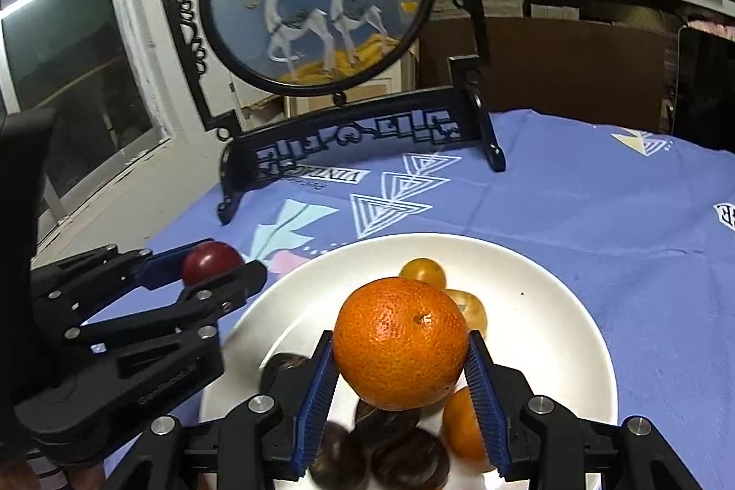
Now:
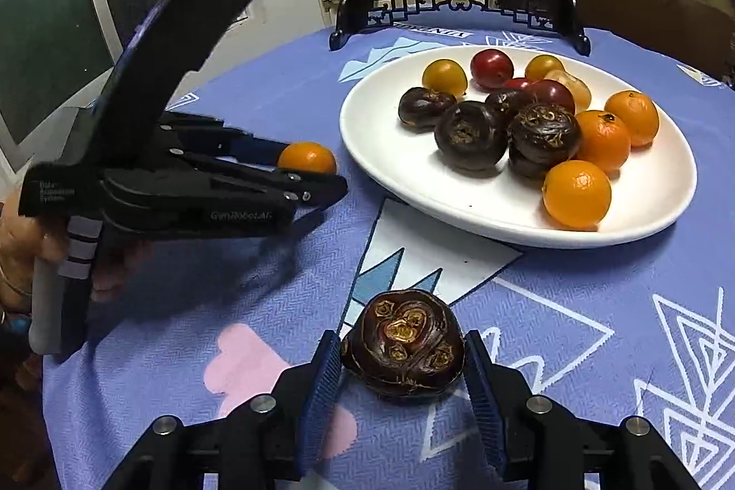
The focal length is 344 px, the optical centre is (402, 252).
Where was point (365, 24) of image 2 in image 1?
[254, 179]
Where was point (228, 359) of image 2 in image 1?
out of view
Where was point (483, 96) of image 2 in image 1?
hidden
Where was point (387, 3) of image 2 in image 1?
[271, 151]
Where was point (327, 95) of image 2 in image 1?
hidden
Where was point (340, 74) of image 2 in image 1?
hidden
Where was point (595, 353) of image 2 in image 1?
out of view
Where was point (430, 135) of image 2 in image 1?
hidden
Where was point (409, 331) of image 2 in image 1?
out of view
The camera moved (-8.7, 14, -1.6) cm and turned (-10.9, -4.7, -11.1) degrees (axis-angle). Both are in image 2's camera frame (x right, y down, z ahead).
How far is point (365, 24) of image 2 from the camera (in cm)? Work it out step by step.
Same point in image 1: (254, 179)
Lens distortion: too large to triangulate
Depth ~ 47.5 cm
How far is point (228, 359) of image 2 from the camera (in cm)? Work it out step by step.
Same point in image 1: out of view, so can't triangulate
Depth ~ 14.3 cm
